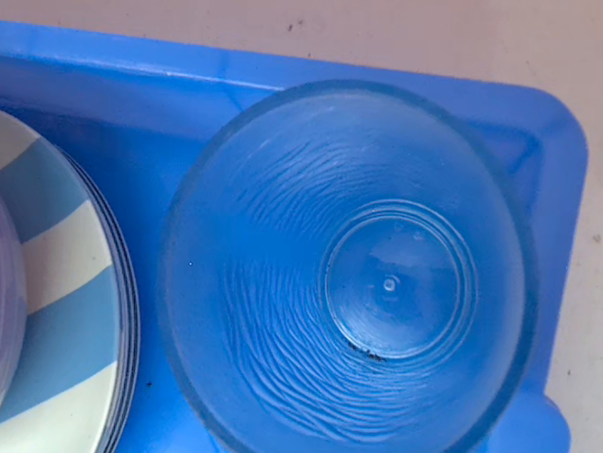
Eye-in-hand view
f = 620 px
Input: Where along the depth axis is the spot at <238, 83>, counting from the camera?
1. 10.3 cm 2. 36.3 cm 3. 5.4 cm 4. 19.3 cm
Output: 4.
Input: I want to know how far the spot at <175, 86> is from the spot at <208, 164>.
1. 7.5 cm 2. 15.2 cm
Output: 1.
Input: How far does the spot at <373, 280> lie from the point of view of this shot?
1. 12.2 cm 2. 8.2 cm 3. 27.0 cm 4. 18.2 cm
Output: 3.
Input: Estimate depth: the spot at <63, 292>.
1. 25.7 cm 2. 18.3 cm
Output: 1.
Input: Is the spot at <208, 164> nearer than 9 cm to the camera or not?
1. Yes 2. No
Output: 2.
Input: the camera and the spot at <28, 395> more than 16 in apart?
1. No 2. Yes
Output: 1.
